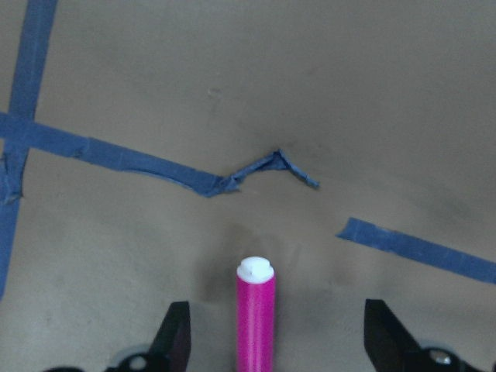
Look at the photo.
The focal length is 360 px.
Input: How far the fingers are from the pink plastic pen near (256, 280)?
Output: Looks like 3.1 centimetres.
